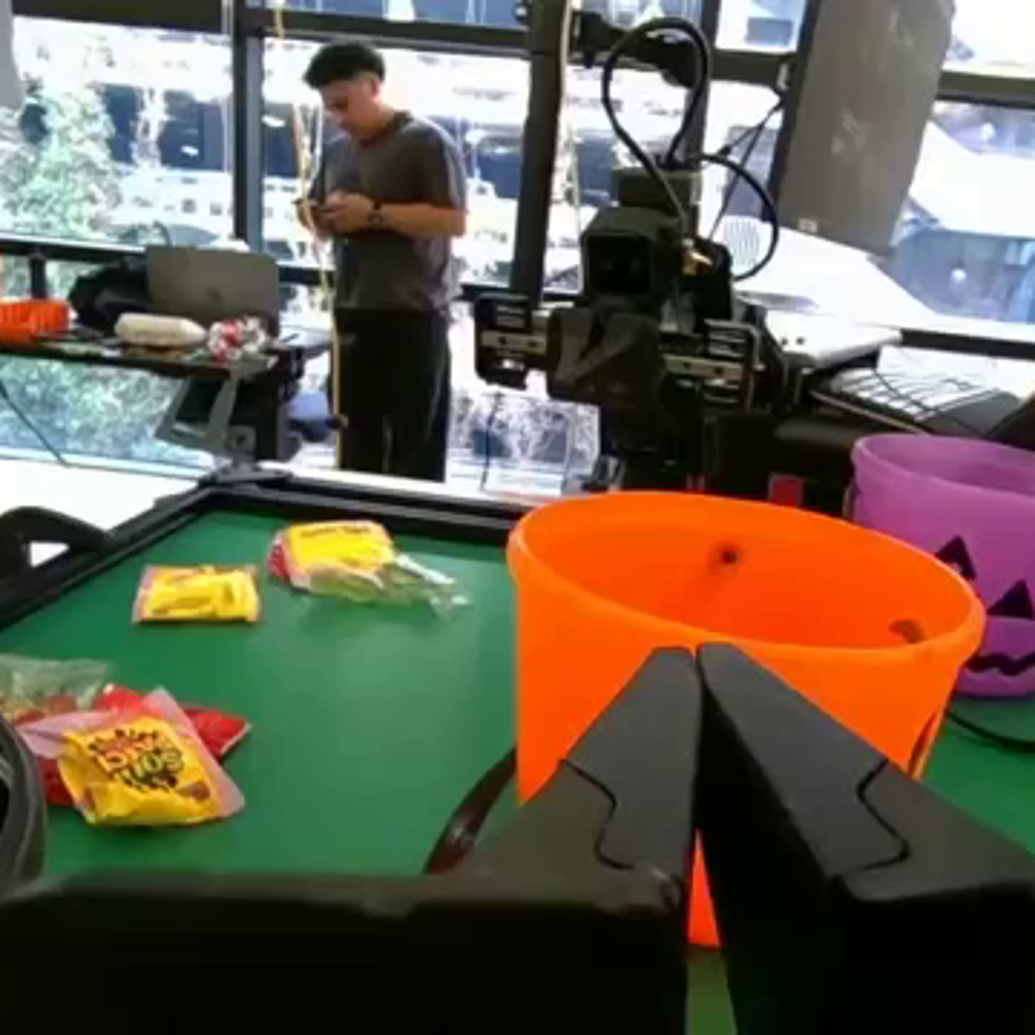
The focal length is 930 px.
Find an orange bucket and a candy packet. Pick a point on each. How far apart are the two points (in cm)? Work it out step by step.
Orange bucket: pixel (654, 570), depth ≈ 44.1 cm
Candy packet: pixel (340, 562), depth ≈ 64.7 cm
Gap across the image ≈ 20.0 cm
Depth gap = 64.7 − 44.1 = 20.6 cm
Distance = √(gap across the image² + depth gap²) = √(20.0² + 20.6²) = 28.7 cm
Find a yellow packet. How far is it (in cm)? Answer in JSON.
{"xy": [136, 774], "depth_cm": 37.6}
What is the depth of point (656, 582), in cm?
44.3
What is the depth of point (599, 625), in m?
0.297
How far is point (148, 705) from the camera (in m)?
0.423
